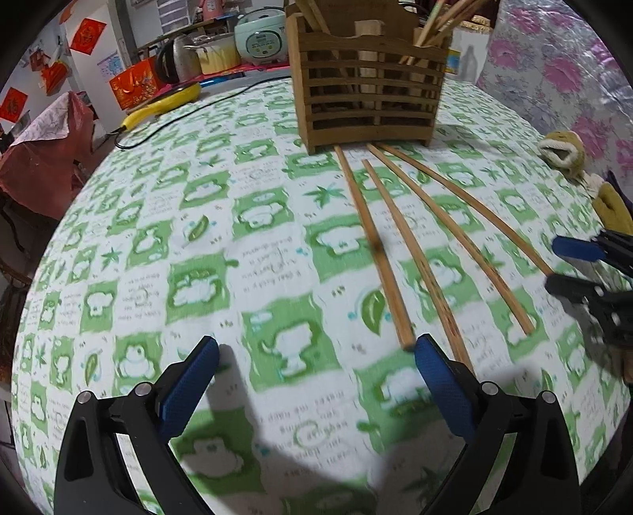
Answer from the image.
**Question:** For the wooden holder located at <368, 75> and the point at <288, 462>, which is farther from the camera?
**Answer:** wooden holder located at <368, 75>

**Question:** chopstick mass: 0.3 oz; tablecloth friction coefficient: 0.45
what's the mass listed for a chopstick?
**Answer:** the chopstick mass is given as 0.3 oz.

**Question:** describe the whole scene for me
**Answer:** a table with a green and white cartoon-print cloth has a slatted wooden holder on it, with four loose chopsticks lying in front. black gripper fingers with blue pads reach in from the bottom, and another gripper shows at the right edge. behind the holder there's a kettle, a rice cooker and some red decorations in what looks like a home.

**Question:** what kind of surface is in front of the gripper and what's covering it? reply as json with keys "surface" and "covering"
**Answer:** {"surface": "table", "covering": "green and white patterned tablecloth"}

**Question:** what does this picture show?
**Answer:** a robot-style gripper facing four loose wooden chopsticks and a slatted wooden holder on a table with a green and white cloth.

